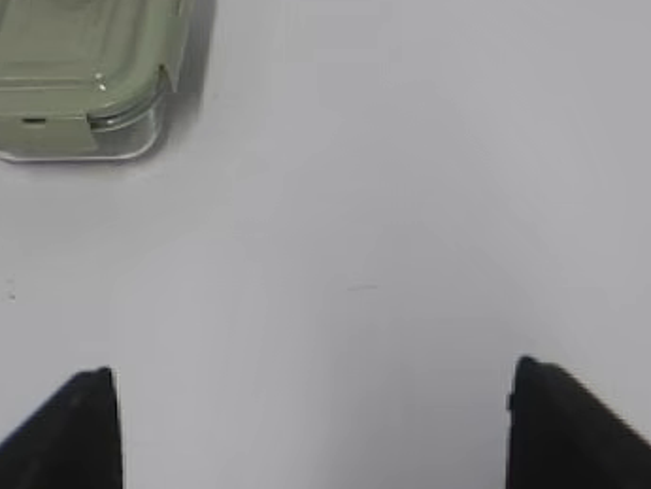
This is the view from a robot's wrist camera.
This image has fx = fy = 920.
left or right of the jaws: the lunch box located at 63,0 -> left
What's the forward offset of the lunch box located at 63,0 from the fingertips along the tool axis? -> Roughly 33.7 cm.
